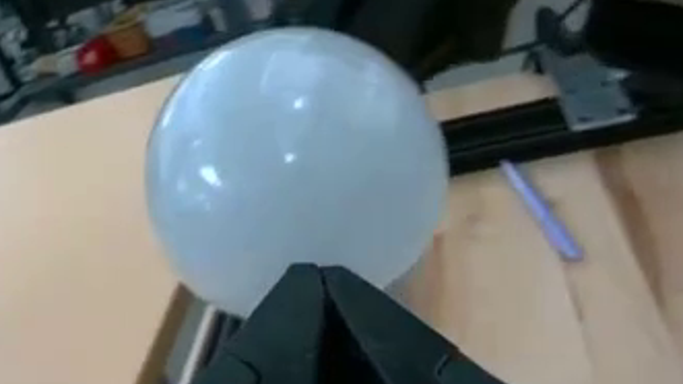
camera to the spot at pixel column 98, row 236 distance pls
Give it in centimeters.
~70.1 cm
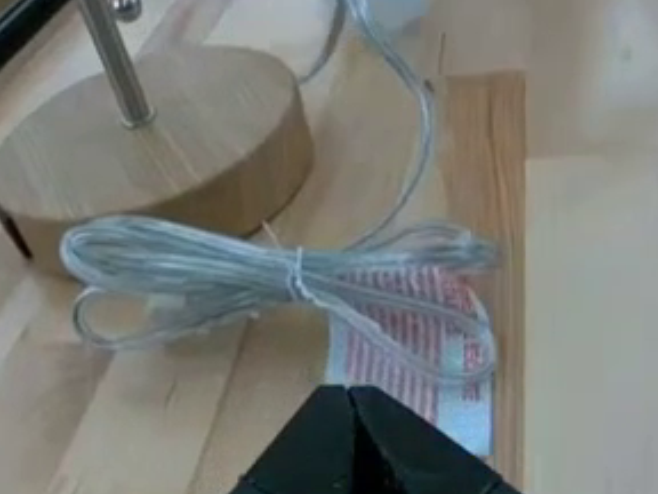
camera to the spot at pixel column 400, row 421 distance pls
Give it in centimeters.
~9.0 cm
